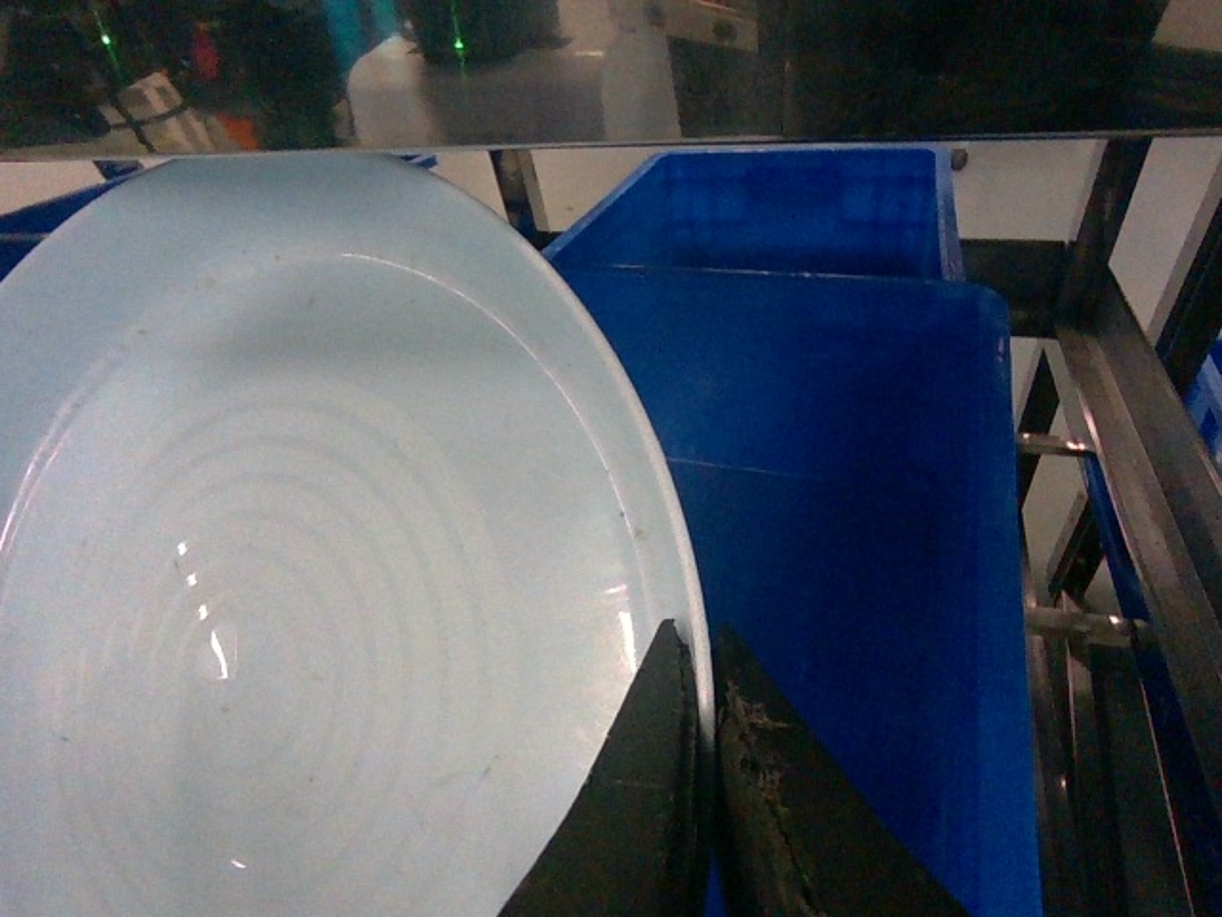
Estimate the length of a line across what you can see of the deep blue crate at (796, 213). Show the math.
True size ≈ 32.6 cm
Edges: (590, 213), (953, 213)
Size in pixels = 953 - 590 = 363 px
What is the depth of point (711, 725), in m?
0.085
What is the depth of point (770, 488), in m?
0.562
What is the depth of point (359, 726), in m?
0.127
